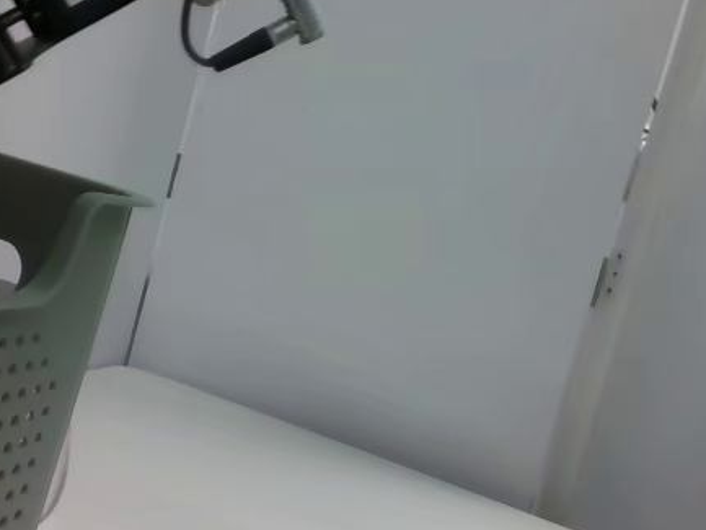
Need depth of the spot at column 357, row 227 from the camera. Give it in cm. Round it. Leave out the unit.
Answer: 89
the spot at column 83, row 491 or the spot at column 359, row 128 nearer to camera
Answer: spot at column 83, row 491
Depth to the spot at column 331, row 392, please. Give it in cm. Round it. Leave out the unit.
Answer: 90
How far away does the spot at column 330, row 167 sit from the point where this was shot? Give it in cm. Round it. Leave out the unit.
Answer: 89
